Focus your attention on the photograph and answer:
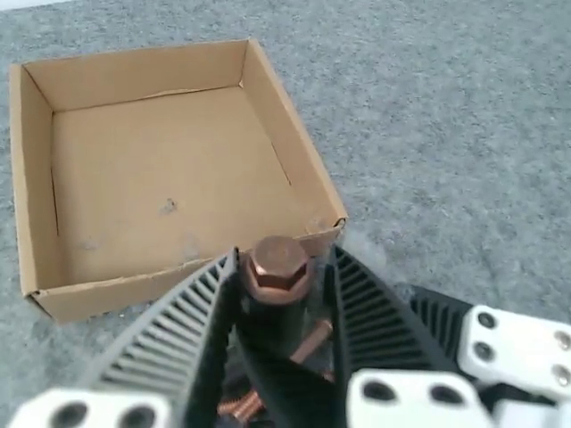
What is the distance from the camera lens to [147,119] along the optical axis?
30.1 cm

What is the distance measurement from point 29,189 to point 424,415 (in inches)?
8.51

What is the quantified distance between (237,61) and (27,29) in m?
0.205

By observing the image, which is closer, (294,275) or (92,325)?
(294,275)

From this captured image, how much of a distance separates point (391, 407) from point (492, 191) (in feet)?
0.973

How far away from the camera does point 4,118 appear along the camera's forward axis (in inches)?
11.50

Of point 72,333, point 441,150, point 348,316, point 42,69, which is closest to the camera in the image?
point 348,316

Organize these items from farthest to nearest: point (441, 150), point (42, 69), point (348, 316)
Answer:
point (441, 150)
point (42, 69)
point (348, 316)

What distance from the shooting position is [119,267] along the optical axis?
239mm

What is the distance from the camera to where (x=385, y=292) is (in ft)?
0.351

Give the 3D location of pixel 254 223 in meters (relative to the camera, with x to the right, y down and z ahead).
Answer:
(-0.020, 0.004, 0.264)

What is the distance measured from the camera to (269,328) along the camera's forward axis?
5.13 inches

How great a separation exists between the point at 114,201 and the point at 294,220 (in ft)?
0.388

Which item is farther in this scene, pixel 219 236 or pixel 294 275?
pixel 219 236

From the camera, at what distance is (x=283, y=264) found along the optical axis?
11.8 cm

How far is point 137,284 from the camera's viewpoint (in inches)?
7.77

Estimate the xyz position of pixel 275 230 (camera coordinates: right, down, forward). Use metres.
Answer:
(-0.006, 0.008, 0.262)

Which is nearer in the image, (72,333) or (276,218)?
(72,333)

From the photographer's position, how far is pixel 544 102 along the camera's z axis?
1.280 feet

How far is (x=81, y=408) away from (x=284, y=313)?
0.061 m

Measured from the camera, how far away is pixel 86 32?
0.364 m

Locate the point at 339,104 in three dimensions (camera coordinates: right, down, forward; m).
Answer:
(0.048, -0.099, 0.352)

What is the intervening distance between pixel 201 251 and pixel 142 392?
175mm
